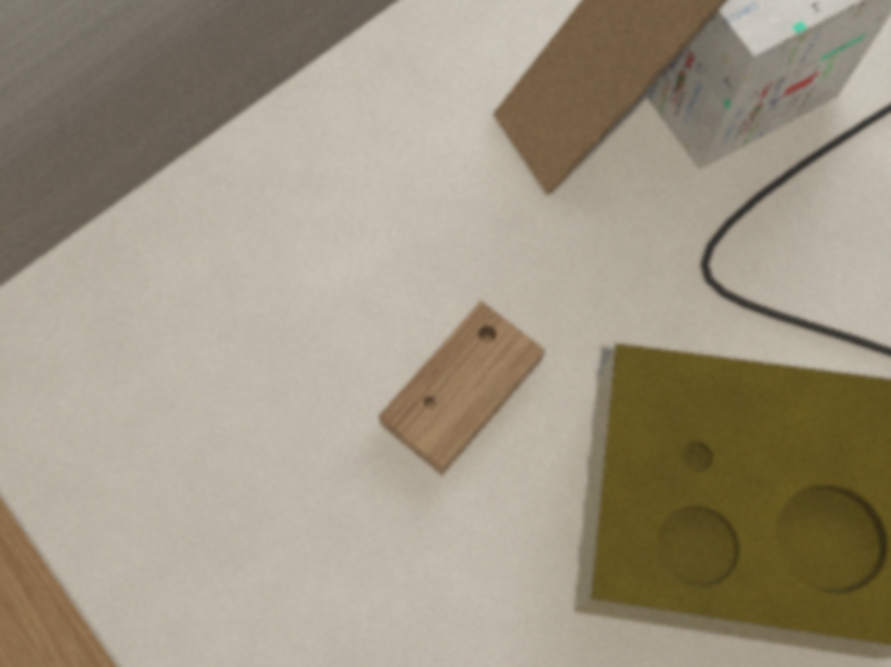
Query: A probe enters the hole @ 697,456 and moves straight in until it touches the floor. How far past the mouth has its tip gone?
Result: 4 mm
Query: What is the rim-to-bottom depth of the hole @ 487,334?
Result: 14 mm
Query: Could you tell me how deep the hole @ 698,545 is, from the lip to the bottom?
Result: 5 mm
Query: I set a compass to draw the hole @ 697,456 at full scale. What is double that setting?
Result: 12 mm
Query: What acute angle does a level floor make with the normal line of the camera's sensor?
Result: 71 deg
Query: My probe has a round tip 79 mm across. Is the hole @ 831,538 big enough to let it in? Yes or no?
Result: No
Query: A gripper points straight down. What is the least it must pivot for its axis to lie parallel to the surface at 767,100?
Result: 0 deg
